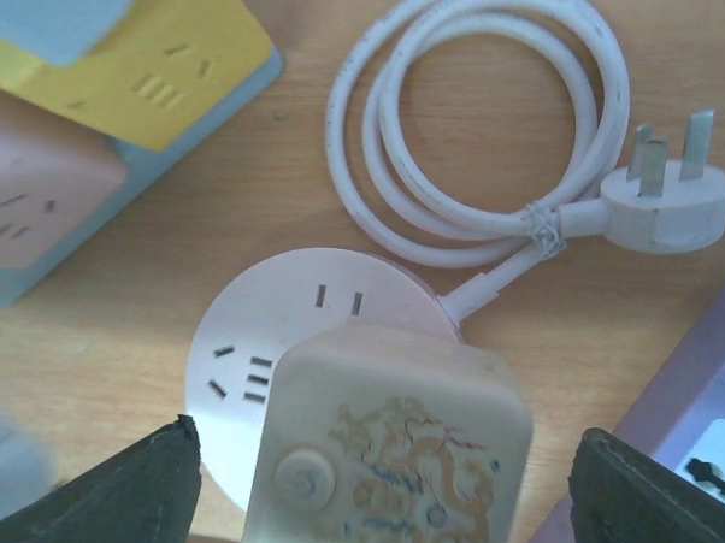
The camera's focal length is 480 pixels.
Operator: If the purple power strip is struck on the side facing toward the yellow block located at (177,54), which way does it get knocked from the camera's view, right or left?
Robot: right
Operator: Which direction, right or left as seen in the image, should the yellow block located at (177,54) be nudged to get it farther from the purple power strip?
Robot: left
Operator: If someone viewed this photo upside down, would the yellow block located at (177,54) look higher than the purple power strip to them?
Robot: no
